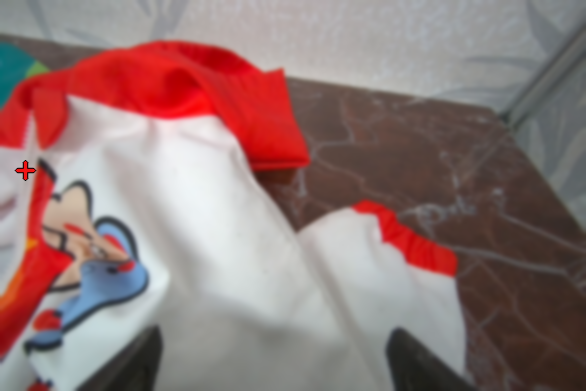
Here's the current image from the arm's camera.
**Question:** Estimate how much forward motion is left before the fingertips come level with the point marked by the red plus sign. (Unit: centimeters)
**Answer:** 7.9cm from the fingertips.

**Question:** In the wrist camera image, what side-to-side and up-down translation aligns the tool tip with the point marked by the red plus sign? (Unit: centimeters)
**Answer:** 15.3cm left and 4.2cm up, roughly.

